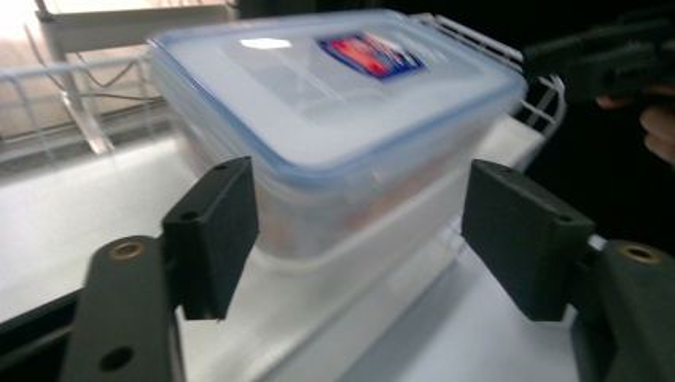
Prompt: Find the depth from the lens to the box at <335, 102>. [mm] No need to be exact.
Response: 156

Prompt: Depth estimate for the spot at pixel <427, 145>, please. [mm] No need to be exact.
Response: 159

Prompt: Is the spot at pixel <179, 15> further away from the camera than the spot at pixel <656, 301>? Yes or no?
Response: Yes

